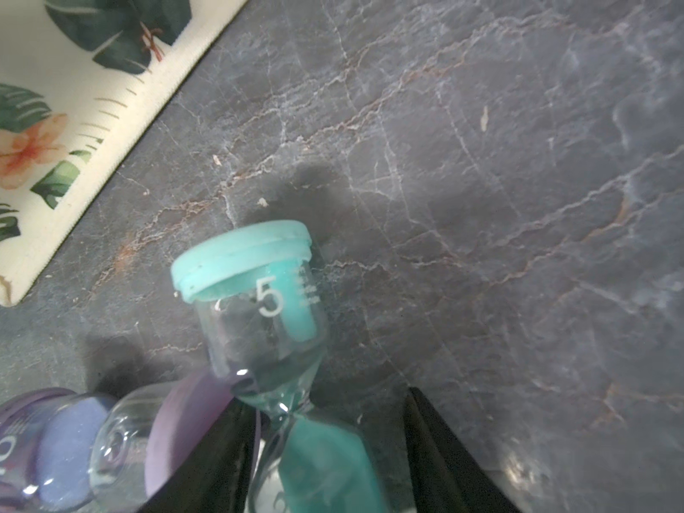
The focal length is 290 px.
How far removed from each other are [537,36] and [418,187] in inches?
2.29

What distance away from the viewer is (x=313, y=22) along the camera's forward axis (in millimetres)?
115

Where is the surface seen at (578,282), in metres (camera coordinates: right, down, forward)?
(0.070, 0.007, 0.088)

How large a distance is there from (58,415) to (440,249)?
0.516ft

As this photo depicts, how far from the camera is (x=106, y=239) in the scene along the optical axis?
138 millimetres

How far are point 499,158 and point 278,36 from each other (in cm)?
9.9

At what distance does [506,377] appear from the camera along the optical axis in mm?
92

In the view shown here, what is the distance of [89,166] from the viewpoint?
5.28 inches

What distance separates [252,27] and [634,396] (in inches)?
7.12

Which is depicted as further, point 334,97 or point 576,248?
point 334,97

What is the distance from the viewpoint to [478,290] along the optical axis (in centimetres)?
9.5

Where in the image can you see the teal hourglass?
(265, 302)

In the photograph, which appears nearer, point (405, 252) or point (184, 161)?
point (405, 252)

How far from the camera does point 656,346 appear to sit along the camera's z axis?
8.3 cm

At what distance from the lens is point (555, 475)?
0.288 feet

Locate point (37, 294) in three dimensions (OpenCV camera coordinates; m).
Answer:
(-0.165, 0.019, 0.150)

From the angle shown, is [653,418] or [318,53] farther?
[318,53]

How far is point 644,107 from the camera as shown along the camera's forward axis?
0.283 ft
